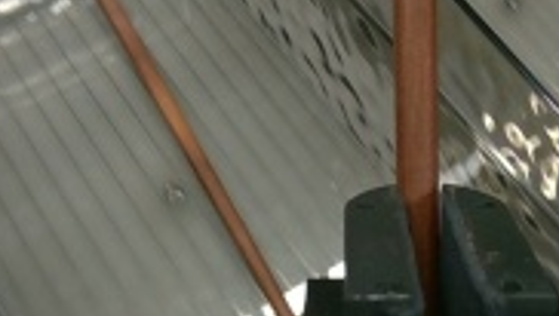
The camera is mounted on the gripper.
Out of pixel 520,296 and pixel 26,280, which is closer in?
=> pixel 520,296
Distance from pixel 182,274 to pixel 388,231, in m?
=> 0.178 m
How far apart are pixel 351,78 and pixel 376,179 in real space, point to point, in m?
=> 0.046 m
Find how much deeper pixel 351,78 is than pixel 388,231 in this image. Give it in m.
=> 0.164 m
